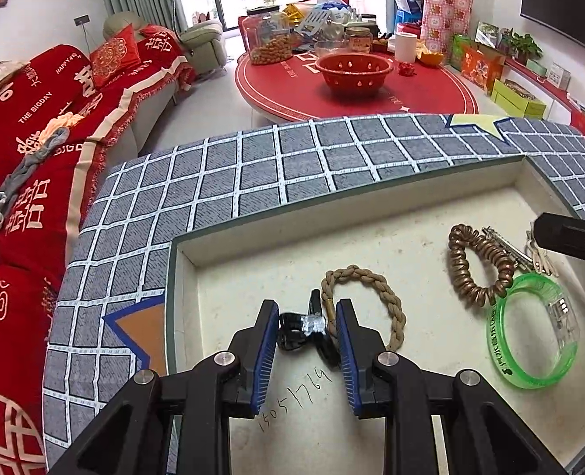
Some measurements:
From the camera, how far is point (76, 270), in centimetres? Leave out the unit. 20.0
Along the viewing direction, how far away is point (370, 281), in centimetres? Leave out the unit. 15.3
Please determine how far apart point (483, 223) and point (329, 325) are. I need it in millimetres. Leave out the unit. 140
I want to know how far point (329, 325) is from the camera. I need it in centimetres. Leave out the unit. 13.8
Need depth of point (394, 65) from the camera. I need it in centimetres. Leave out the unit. 68.5
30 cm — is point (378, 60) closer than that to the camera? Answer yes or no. no
